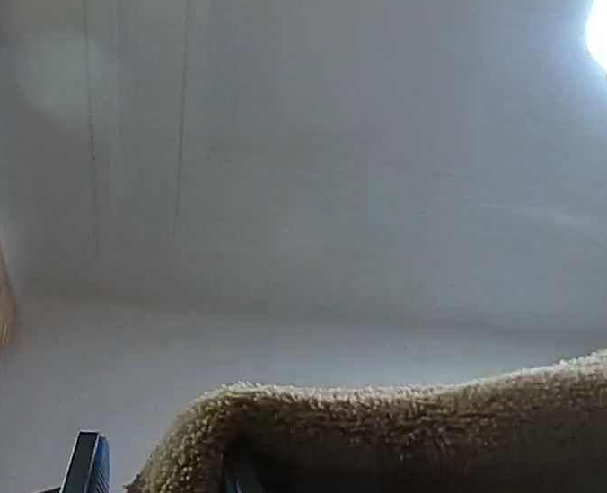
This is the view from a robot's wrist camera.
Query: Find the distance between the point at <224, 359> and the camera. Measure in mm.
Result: 2305 millimetres.
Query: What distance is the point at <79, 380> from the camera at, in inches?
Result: 81.7 inches.
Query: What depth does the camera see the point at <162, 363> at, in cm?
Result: 222.7 centimetres.
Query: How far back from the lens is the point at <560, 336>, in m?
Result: 2.825 metres.
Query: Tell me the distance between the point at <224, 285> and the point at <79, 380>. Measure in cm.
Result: 73.5 centimetres.
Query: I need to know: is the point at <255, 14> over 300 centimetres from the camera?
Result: No.
